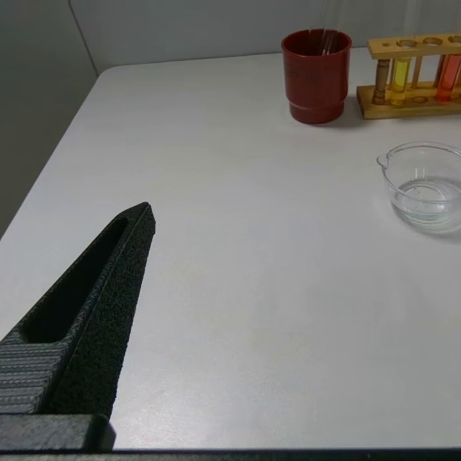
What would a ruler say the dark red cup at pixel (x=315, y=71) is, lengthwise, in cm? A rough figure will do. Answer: Around 12cm
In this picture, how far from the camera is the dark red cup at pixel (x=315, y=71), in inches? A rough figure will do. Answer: Around 18in
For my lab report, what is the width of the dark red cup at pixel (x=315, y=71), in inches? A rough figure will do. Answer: Around 3in
